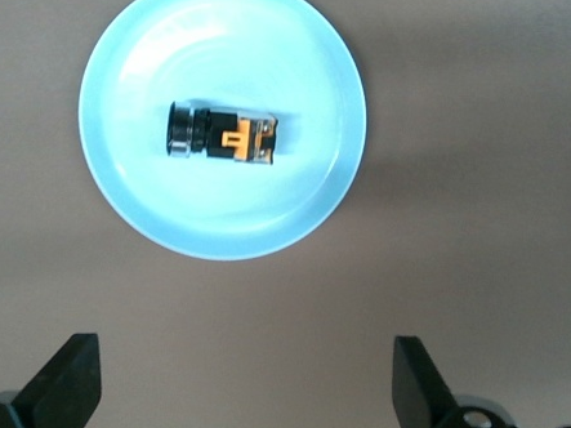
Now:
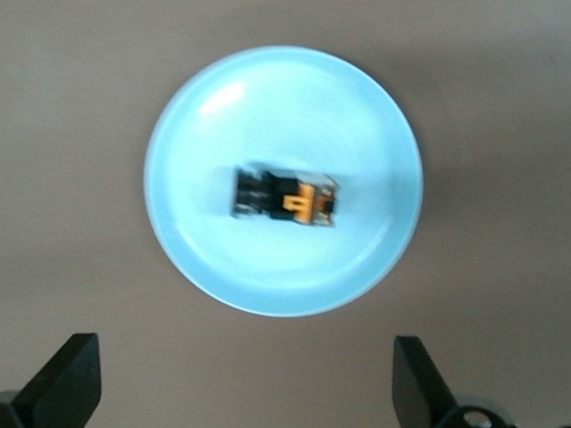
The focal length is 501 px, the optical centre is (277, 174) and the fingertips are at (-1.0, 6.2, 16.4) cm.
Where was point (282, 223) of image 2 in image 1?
[220, 161]
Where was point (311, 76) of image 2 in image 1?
[251, 6]
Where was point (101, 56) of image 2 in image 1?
out of view
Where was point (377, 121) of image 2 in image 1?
[321, 54]
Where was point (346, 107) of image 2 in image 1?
[288, 39]
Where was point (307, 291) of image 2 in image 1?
[251, 232]
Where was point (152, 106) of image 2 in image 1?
[86, 41]
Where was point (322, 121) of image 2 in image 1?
[264, 55]
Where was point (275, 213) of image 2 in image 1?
[212, 150]
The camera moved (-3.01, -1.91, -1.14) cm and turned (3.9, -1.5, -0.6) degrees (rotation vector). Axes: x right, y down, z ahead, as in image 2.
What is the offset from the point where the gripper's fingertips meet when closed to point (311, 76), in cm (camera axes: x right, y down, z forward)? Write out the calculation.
Same point in image 1: (251, 6)
Lens distortion: small
Without the rotation = (251, 6) rotated by (-3.9, 1.5, 0.6) degrees = (266, 43)
Shift in x = 266 − 311 = -45 px
Pixels from centre = 266 − 277 = -11 px
Depth = (focal length × move right − pixels from centre × move ahead) / shift = (501 × (-3.01) − (-11) × (-1.14)) / (-45) = (-1508.01 − 12.54) / (-45) = -1520.55 / (-45) = 33.8 cm
Right of the camera = (x − centre x) × depth / focal length = (311 − 277) × 33.8 / 501 = 2.3 cm
Down from the camera = (y − centre y) × depth / focal length = (76 − 174) × 33.8 / 501 = -6.6 cm
Offset = (right, down, depth) − fingertips = (2.3, -6.6, 33.8) − (-1.0, 6.2, 16.4) = (3.3, -12.8, 17.4) cm
If I closed now, would that point be between the fingertips? no
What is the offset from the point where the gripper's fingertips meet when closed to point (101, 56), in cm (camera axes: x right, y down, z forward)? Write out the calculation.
Same point in image 1: out of view, so can't triangulate
Depth ≈ 34.1 cm
Right of the camera = (x − centre x) × depth / focal length = (101 − 277) × 34.1 / 501 = -12.0 cm
Down from the camera = (y − centre y) × depth / focal length = (56 − 174) × 34.1 / 501 = -8.0 cm
Offset = (right, down, depth) − fingertips = (-12.0, -8.0, 34.1) − (-1.0, 6.2, 16.4) = (-11.0, -14.2, 17.7) cm
If I closed now, would that point be between the fingertips? no
